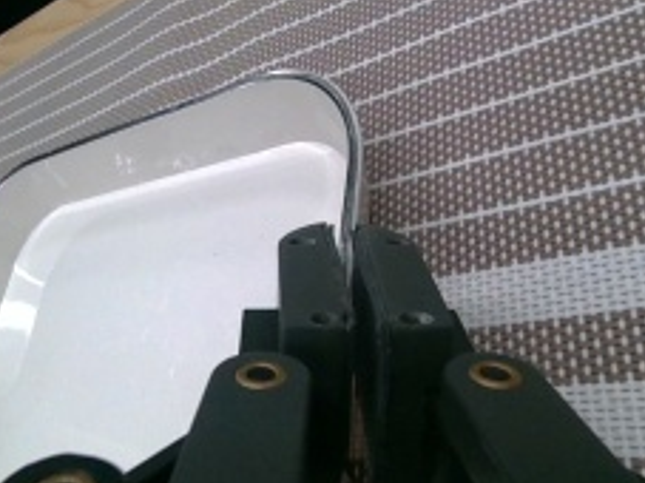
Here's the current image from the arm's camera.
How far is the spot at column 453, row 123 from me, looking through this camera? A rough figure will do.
around 14 cm
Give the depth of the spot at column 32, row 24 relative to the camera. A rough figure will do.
around 32 cm
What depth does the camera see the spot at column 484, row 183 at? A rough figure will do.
around 13 cm
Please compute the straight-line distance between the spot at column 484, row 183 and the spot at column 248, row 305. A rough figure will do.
around 6 cm
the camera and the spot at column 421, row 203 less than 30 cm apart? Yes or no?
yes
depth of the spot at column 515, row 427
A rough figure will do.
around 6 cm
